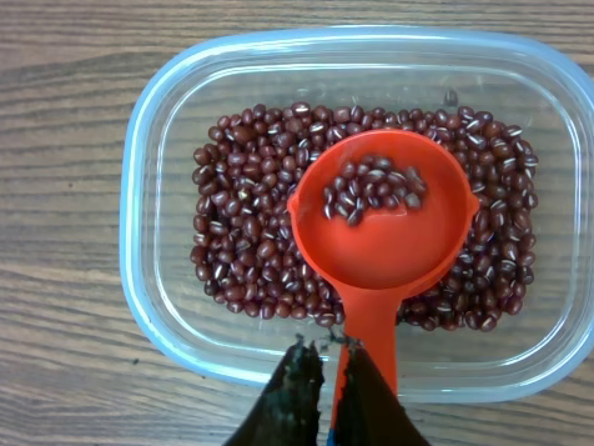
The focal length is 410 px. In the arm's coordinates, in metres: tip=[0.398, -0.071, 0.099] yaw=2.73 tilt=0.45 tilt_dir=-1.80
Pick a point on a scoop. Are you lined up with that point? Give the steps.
Scoop: pixel (383, 259)
Where the gripper would land: (347, 330)
Offset right in the picture ≈ 0.011 m
Offset up in the picture ≈ 0.021 m
Picture right, in the arm's axes = (cos(yaw), sin(yaw)) = (cos(2.73), sin(2.73)) = (-0.916, 0.400)
Picture up, in the arm's axes = (-sin(yaw), cos(yaw)) = (-0.400, -0.916)
Move = offset right × picture right + offset up × picture up = 0.011 × (-0.916, 0.400) + 0.021 × (-0.400, -0.916) = (-0.018, -0.015) m
Goal = tip + move = (0.398, -0.071) + (-0.018, -0.015) = (0.380, -0.086) m
Distance to move = √((-0.018)² + (-0.015)²) = 0.023 m
Lined up (within 0.02 m)? 0.023 ≥ 0.02, so no
